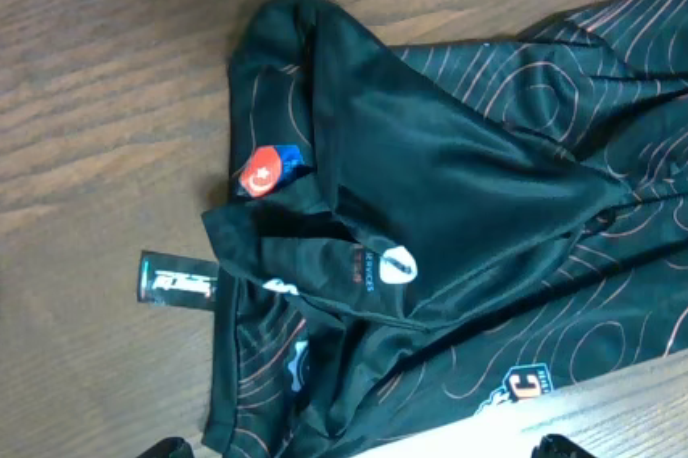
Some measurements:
Question: What's the small dark tag's width? Use a full sentence.
Answer: The small dark tag has a width of 2.9 centimetres.

Question: Whats the length of the small dark tag
Use a full sentence.
Answer: In real life, the small dark tag is about 4.5 centimetres long.

